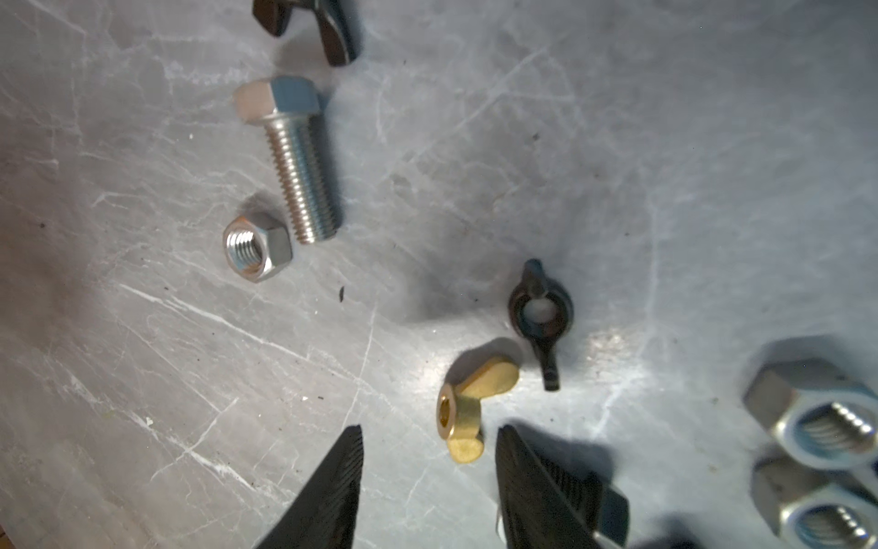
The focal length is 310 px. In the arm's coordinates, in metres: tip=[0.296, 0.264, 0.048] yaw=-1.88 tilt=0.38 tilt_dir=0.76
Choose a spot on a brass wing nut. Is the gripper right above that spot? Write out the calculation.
Brass wing nut: pixel (492, 380)
Where the gripper would land: (445, 393)
Offset right in the picture ≈ 0.017 m
Offset up in the picture ≈ 0.006 m
Picture right, in the arm's axes = (cos(yaw), sin(yaw)) = (cos(-1.88), sin(-1.88)) = (-0.304, -0.953)
Picture up, in the arm's axes = (-sin(yaw), cos(yaw)) = (0.953, -0.304)
Move = offset right × picture right + offset up × picture up = 0.017 × (-0.304, -0.953) + 0.006 × (0.953, -0.304) = (0.001, -0.018) m
Goal = tip + move = (0.296, 0.264) + (0.001, -0.018) = (0.297, 0.246) m
Length of the move = √(0.001² + (-0.018)²) = 0.018 m
Lined up (within 0.02 m)? 0.018 < 0.02, so yes
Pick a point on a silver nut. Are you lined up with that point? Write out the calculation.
Silver nut: pixel (257, 246)
Where the gripper would land: (445, 393)
Offset right in the picture ≈ -0.078 m
Offset up in the picture ≈ 0.047 m
Picture right, in the arm's axes = (cos(yaw), sin(yaw)) = (cos(-1.88), sin(-1.88)) = (-0.304, -0.953)
Picture up, in the arm's axes = (-sin(yaw), cos(yaw)) = (0.953, -0.304)
Move = offset right × picture right + offset up × picture up = -0.078 × (-0.304, -0.953) + 0.047 × (0.953, -0.304) = (0.069, 0.060) m
Goal = tip + move = (0.296, 0.264) + (0.069, 0.060) = (0.365, 0.324) m
Length of the move = √(0.069² + 0.060²) = 0.091 m
Lined up (within 0.02 m)? 0.091 ≥ 0.02, so no
